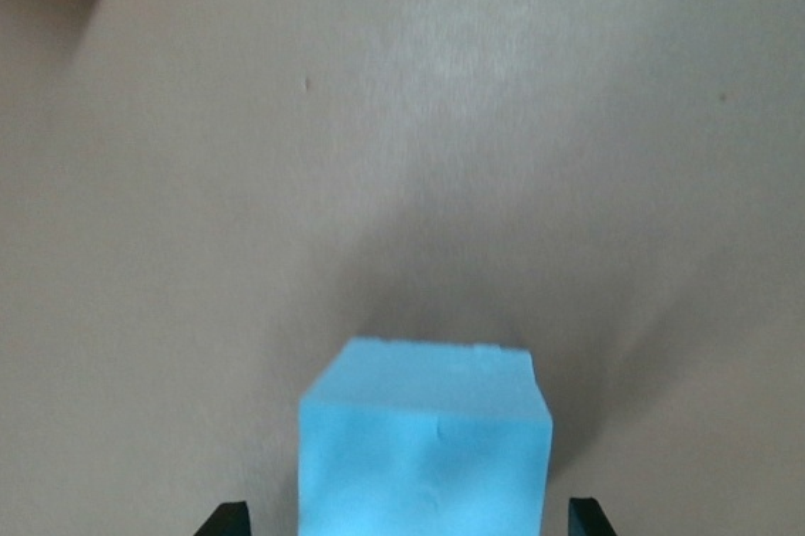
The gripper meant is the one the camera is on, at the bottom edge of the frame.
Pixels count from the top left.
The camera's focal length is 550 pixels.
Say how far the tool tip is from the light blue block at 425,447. It measures 1.7 in.
